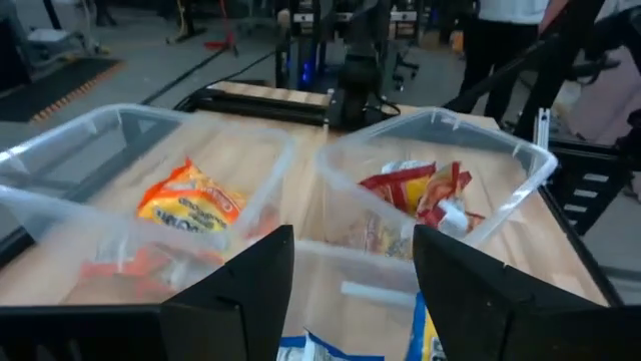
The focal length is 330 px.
In the depth comparison of the point at x=446, y=319 and the point at x=4, y=97, the closer one is the point at x=446, y=319.
Relative to the camera, the point at x=90, y=96 sits at a depth of 2.69 m.
As far as I can tell, the point at x=234, y=239 is 0.26 m from the camera.
Seen from the camera, the point at x=537, y=239 lies at a depth of 0.50 m.
The camera is separated from the point at x=31, y=95 by 2.61 m.
distance from the point at x=4, y=97 to the point at x=137, y=68 is roughly 1.09 m
